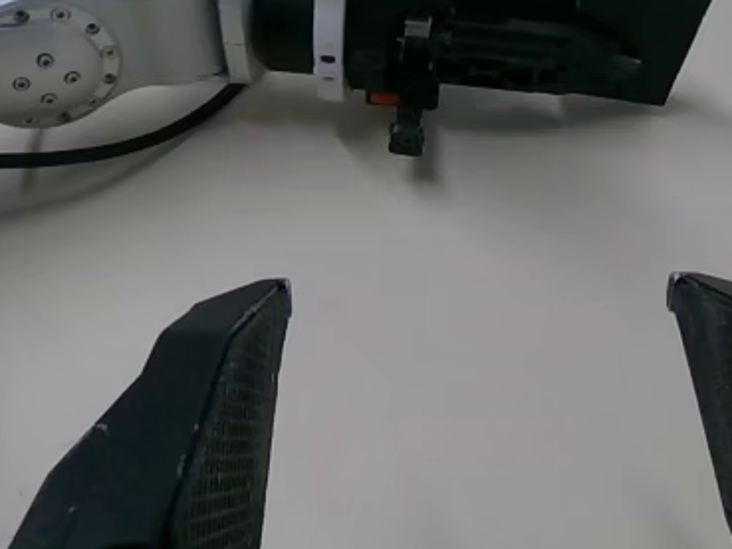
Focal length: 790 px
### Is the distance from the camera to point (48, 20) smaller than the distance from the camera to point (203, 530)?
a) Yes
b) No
b) No

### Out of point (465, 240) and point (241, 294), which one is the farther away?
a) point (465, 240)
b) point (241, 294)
a) point (465, 240)

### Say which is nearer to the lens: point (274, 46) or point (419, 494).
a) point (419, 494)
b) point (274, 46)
a) point (419, 494)

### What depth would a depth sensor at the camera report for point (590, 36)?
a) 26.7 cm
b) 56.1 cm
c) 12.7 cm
a) 26.7 cm

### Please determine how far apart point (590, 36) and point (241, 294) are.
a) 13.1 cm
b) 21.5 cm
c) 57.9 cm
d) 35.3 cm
b) 21.5 cm

